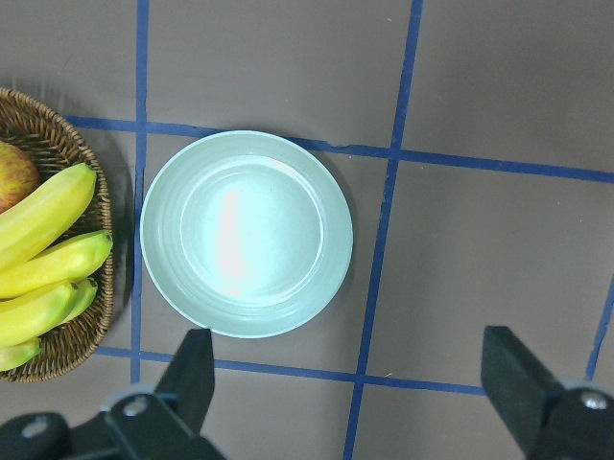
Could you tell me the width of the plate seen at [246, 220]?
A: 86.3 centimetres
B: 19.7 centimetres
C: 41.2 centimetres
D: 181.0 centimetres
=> B: 19.7 centimetres
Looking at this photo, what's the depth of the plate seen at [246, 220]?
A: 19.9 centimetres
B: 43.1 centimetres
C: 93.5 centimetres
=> B: 43.1 centimetres
